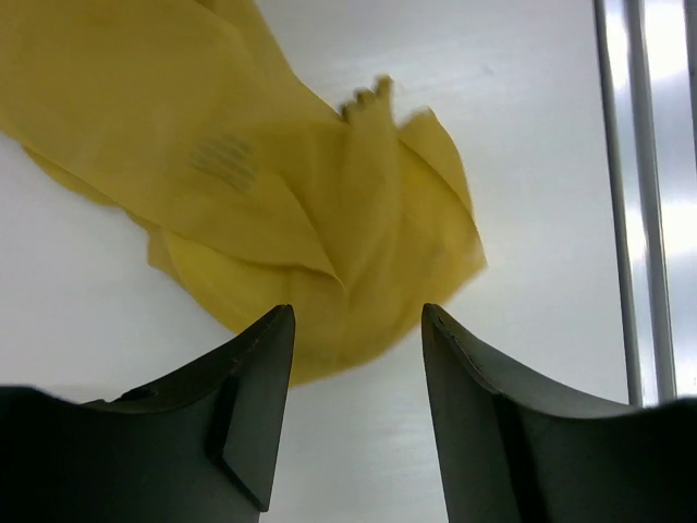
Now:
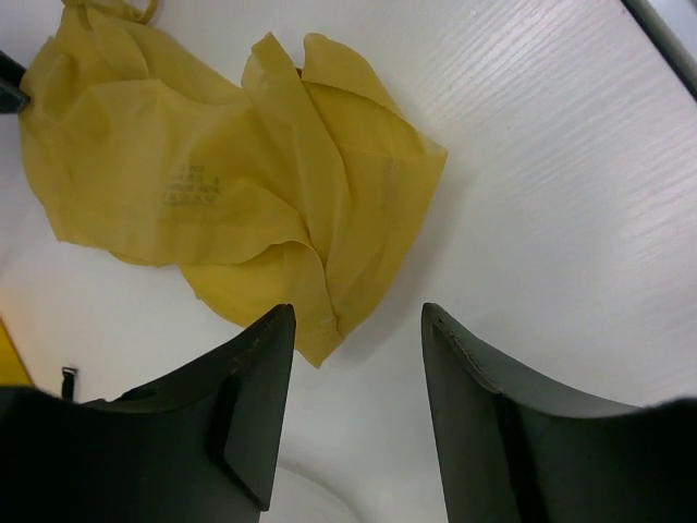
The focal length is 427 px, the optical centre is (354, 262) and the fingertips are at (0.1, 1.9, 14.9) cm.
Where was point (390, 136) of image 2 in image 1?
[449, 227]
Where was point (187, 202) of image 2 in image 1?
[216, 174]
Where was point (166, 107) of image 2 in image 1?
[229, 59]
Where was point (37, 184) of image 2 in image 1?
out of view
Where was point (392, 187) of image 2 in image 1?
[429, 268]
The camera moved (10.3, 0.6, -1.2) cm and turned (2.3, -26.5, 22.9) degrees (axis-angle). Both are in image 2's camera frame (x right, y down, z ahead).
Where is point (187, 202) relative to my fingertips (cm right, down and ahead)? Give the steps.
In image 1: (216, 174)
Lens distortion: small
With the camera's turn undone = (216, 174) rotated by (-2.3, 26.5, -22.9) degrees = (395, 215)
Shift in x = 395 − 187 = 208 px
Pixels from centre = 395 − 354 = 41 px
Depth = (focal length × move right − pixels from centre × move ahead) / shift = (427 × 10.3 − 41 × (-1.2)) / 208 = (4398.1 − (-49.2)) / 208 = 4447.3 / 208 = 21.4 cm
Right of the camera = (x − centre x) × depth / focal length = (187 − 354) × 21.4 / 427 = -8.4 cm
Down from the camera = (y − centre y) × depth / focal length = (202 − 262) × 21.4 / 427 = -3.0 cm
Offset = (right, down, depth) − fingertips = (-8.4, -3.0, 21.4) − (0.1, 1.9, 14.9) = (-8.5, -4.9, 6.5) cm
Would closing now pinch that exact spot? no
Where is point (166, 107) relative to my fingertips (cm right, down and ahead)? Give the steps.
In image 1: (229, 59)
Lens distortion: small
With the camera's turn undone = (229, 59) rotated by (-2.3, 26.5, -22.9) degrees = (365, 113)
Shift in x = 365 − 166 = 199 px
Pixels from centre = 365 − 354 = 11 px
Depth = (focal length × move right − pixels from centre × move ahead) / shift = (427 × 10.3 − 11 × (-1.2)) / 199 = (4398.1 − (-13.2)) / 199 = 4411.3 / 199 = 22.2 cm
Right of the camera = (x − centre x) × depth / focal length = (166 − 354) × 22.2 / 427 = -9.8 cm
Down from the camera = (y − centre y) × depth / focal length = (107 − 262) × 22.2 / 427 = -8.1 cm
Offset = (right, down, depth) − fingertips = (-9.8, -8.1, 22.2) − (0.1, 1.9, 14.9) = (-9.9, -10.0, 7.3) cm
Would closing now pinch that exact spot? no
